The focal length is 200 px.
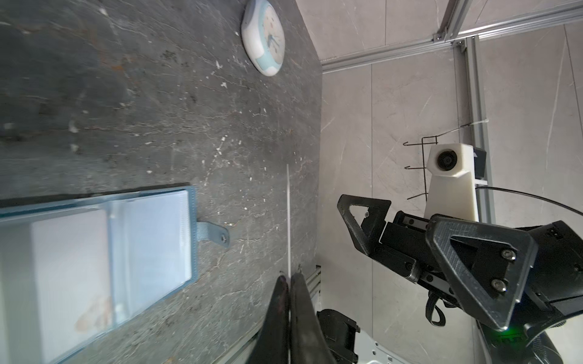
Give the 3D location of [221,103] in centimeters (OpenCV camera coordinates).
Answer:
(-9.7, -9.0, 28.5)

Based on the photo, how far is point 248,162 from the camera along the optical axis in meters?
0.345

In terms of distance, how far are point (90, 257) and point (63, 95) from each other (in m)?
0.110

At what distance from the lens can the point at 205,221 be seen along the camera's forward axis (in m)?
0.260

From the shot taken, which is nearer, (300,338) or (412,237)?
(300,338)

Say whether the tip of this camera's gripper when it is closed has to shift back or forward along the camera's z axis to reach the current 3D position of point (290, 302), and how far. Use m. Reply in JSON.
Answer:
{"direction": "back", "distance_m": 0.020}

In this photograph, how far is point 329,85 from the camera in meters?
0.821

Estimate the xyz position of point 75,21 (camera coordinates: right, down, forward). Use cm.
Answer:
(-15.8, -10.4, 14.9)

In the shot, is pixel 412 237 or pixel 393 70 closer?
pixel 412 237

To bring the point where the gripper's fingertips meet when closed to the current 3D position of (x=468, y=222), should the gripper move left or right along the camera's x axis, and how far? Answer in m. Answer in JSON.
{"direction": "right", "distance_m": 0.121}

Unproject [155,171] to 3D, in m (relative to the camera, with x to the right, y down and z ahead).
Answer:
(-0.134, -0.001, 0.202)

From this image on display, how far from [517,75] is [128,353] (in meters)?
0.987

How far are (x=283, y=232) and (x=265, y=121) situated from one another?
0.764 ft

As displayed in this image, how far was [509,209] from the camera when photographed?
1.840 feet

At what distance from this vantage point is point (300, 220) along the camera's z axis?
560 mm

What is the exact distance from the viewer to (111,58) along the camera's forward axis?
169 mm

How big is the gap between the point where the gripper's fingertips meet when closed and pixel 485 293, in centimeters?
13.7

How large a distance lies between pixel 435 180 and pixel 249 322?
0.345m

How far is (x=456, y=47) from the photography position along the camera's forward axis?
2.165 feet

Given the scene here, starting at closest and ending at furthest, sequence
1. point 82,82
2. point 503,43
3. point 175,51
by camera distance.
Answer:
point 82,82 → point 175,51 → point 503,43

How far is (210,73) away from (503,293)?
34.3cm

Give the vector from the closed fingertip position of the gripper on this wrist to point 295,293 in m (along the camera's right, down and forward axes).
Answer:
(0.003, -0.008, -0.017)

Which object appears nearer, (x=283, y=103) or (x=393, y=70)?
(x=283, y=103)

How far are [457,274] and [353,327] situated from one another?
339mm

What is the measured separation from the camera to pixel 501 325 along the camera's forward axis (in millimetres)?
132

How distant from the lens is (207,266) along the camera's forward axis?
0.261m

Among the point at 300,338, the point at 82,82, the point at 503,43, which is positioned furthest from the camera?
the point at 503,43
